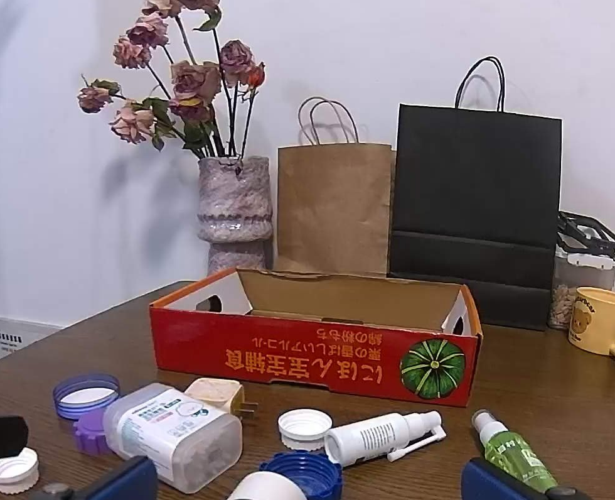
Prompt: Range to point [291, 307] (centimetres)? Roughly is fine. Tell me briefly.
Response: Approximately 66 cm.

Prompt: Range to the black paper bag at [476, 199] (centimetres)? Roughly is fine. Tell me briefly.
Response: Approximately 66 cm.

Prompt: Range to the brown paper bag at [335, 211] (centimetres)? Roughly is fine. Tell me briefly.
Response: Approximately 78 cm.

Prompt: Range to the yellow mug at [600, 321] (centimetres)? Roughly is fine. Tell me briefly.
Response: Approximately 54 cm.

Prompt: Range to point [395, 470] (centimetres)? Roughly is fine. Tell me briefly.
Response: Approximately 30 cm.

Prompt: Range to point [251, 203] (centimetres)? Roughly is fine. Tell me briefly.
Response: Approximately 78 cm.

Prompt: Quick one: depth of point [133, 369] (centimetres)? Roughly is fine. Tell me briefly.
Response: I'd estimate 47 cm.

Prompt: Under 40 cm from the camera, point [444, 303]?
Response: Nope

